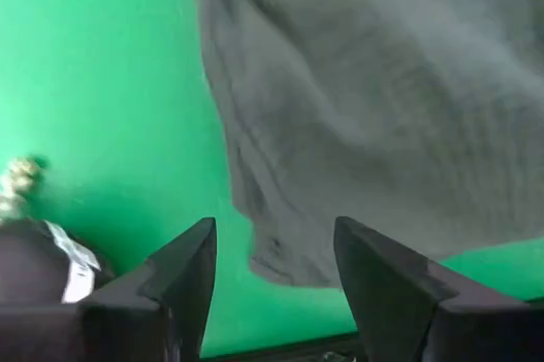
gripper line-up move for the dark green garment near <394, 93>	Right 7.6 centimeters and up 3.3 centimeters
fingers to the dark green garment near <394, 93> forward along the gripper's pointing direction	10.7 centimeters
